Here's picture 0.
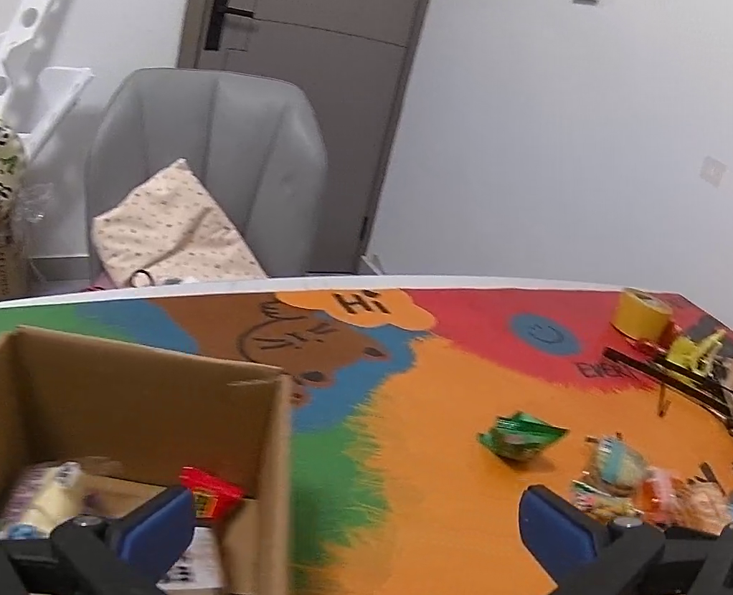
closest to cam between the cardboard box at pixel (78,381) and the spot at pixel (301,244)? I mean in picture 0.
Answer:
the cardboard box at pixel (78,381)
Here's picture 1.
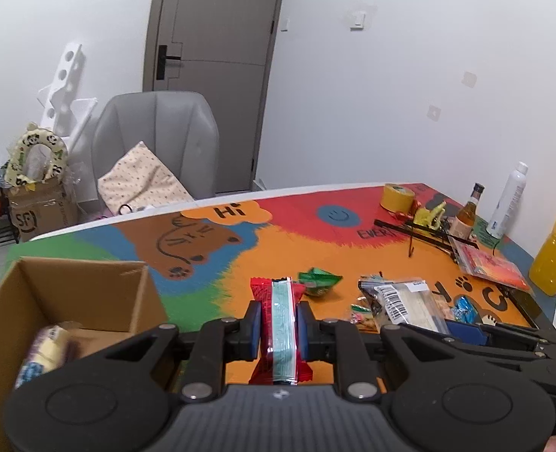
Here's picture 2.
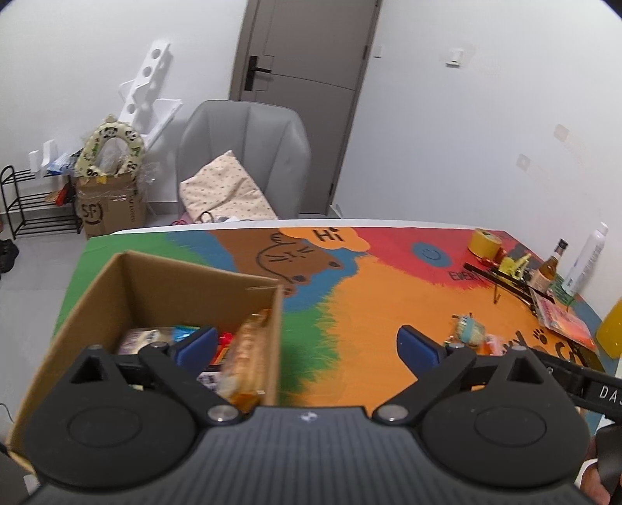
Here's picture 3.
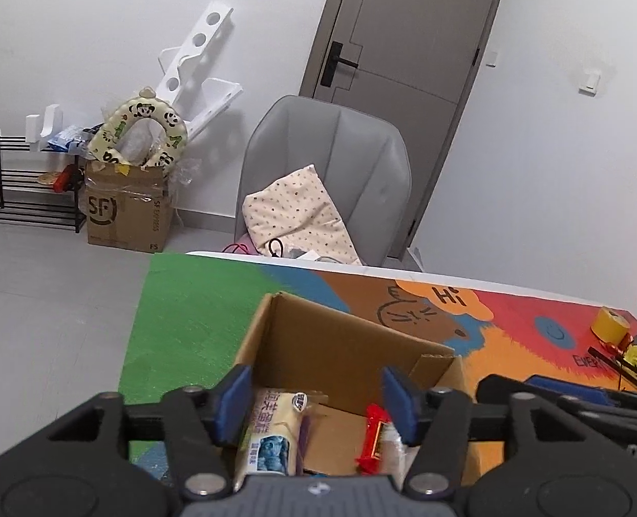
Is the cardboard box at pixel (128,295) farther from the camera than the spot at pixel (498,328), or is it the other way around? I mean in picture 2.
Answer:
the spot at pixel (498,328)
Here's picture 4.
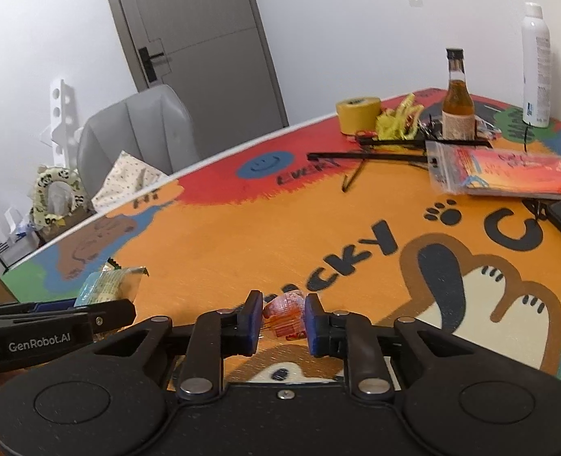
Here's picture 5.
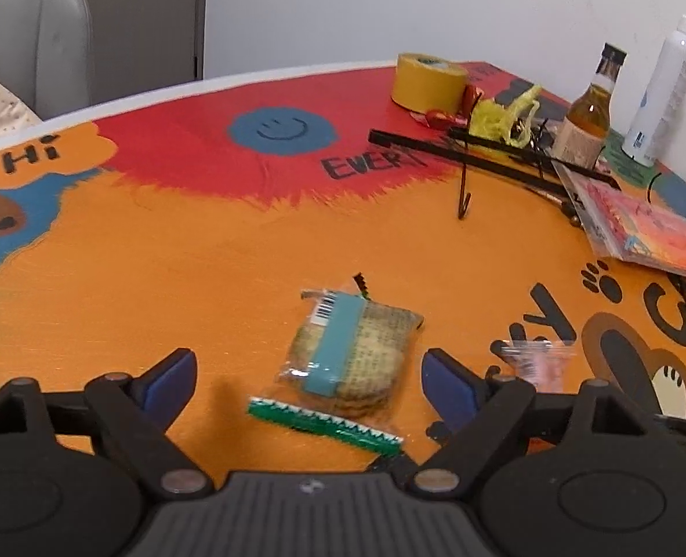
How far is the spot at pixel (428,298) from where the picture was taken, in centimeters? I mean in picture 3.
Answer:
54.8 centimeters
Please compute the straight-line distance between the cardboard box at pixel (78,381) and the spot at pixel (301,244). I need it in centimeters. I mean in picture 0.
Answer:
79.6 centimeters
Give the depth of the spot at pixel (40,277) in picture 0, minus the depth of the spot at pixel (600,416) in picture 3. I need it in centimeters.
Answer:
158.5 centimeters
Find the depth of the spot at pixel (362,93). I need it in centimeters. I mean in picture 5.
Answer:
44.7 centimeters
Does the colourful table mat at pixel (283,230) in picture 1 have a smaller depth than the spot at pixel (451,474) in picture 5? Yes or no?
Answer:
no
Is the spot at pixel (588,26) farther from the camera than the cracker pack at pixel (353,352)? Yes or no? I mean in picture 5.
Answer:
yes
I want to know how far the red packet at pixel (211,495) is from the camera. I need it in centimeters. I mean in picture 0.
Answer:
27.3 centimeters
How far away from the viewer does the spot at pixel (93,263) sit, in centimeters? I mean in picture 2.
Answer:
34.4 centimeters
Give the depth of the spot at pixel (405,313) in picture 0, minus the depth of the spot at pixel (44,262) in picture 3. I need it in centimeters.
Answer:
-82.9 centimeters
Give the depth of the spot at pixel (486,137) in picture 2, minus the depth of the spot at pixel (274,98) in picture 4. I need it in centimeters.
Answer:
-101.1 centimeters
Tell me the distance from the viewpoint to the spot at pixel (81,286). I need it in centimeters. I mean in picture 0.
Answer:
172.8 centimeters
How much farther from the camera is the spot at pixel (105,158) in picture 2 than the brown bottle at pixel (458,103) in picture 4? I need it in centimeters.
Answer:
88.1 centimeters
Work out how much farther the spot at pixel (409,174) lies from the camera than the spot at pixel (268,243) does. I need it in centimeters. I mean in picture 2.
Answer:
93.7 centimeters
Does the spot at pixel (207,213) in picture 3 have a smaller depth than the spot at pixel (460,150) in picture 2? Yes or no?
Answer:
no
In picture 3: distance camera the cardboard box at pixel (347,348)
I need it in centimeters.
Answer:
28.8 centimeters
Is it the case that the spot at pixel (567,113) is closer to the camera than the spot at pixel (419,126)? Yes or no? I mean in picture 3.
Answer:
yes
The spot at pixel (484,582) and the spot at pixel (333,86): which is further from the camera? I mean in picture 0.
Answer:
the spot at pixel (333,86)
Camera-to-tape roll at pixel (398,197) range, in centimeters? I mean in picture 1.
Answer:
62.0 centimeters
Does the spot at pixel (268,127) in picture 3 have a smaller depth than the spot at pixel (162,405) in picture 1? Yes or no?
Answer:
no
